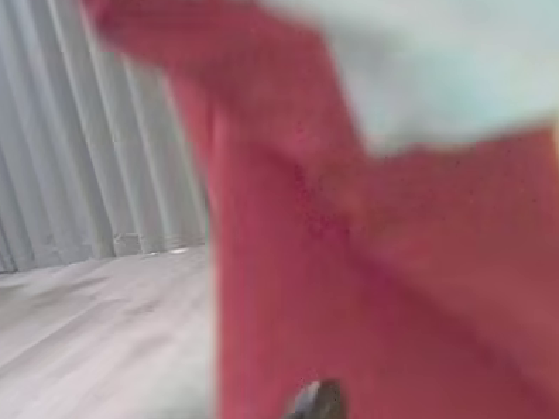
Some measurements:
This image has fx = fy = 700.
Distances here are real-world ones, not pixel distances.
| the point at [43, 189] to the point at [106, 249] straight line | 0.43 m |
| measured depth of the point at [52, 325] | 2.79 m |
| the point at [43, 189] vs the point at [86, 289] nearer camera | the point at [86, 289] |
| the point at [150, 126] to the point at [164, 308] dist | 1.60 m |
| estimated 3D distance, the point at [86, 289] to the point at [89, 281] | 0.22 m |
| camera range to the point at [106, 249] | 4.25 m |
